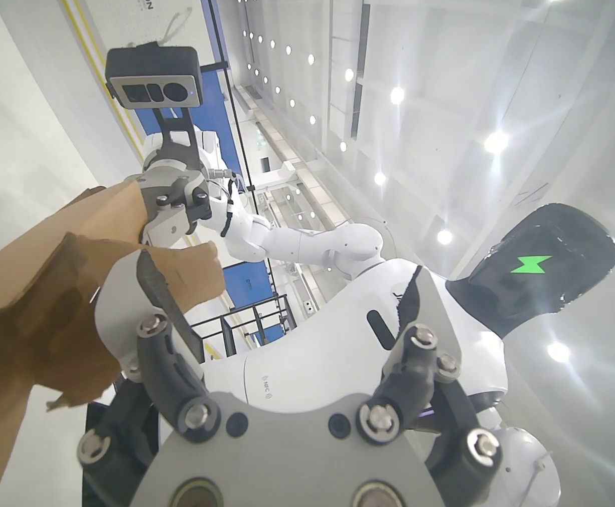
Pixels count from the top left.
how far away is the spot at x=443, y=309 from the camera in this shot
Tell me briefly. Looks like 10 centimeters.
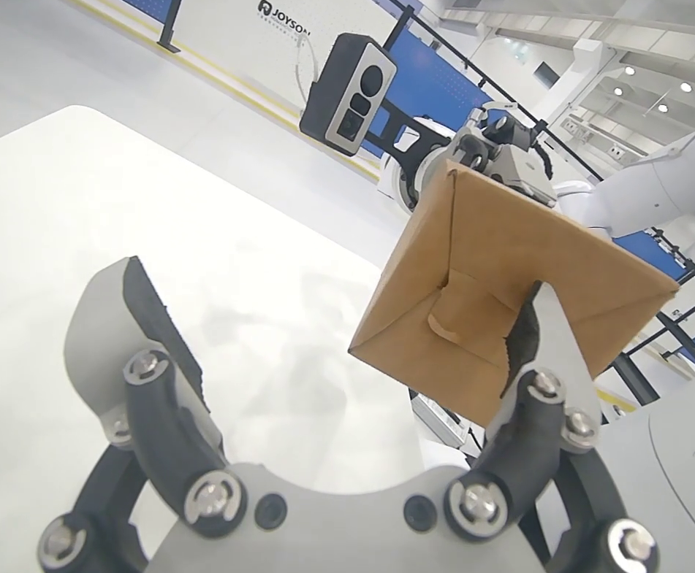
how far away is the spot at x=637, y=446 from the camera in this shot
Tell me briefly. Looks like 37 centimeters.
